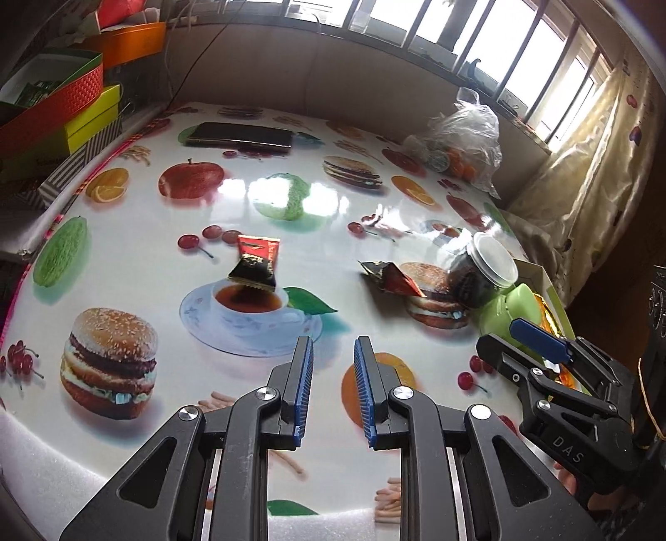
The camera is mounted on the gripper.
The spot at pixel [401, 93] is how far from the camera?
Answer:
45.5 cm
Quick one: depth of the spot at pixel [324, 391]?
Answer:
16.8 cm
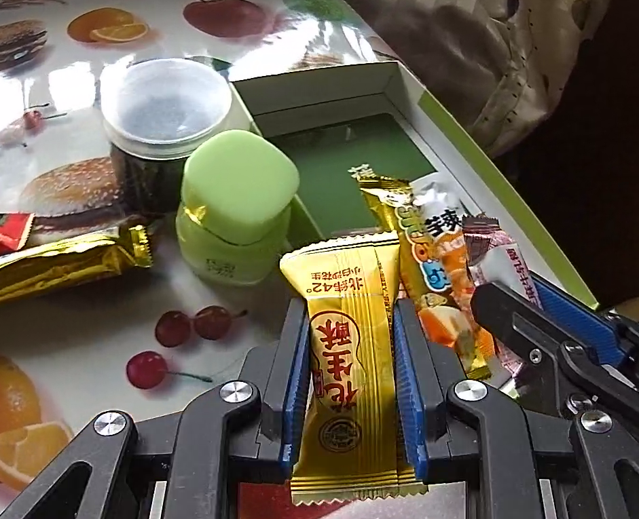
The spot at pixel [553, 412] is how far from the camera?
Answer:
9.7 cm
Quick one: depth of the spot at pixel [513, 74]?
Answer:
57.7 cm
